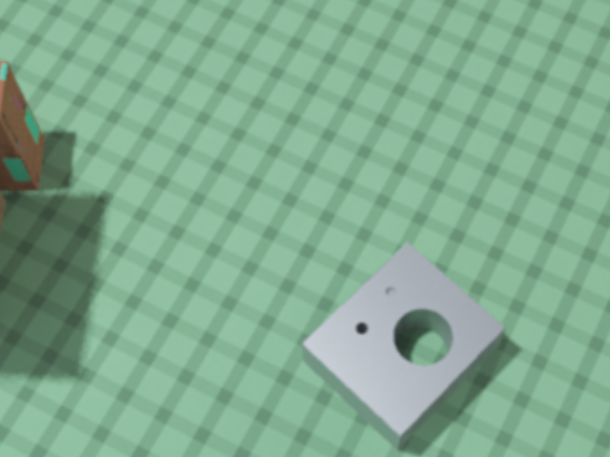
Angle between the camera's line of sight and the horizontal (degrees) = 66
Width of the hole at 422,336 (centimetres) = 3.0
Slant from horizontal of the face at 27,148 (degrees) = 90
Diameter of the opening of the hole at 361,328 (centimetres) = 0.7
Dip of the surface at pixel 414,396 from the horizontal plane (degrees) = 0
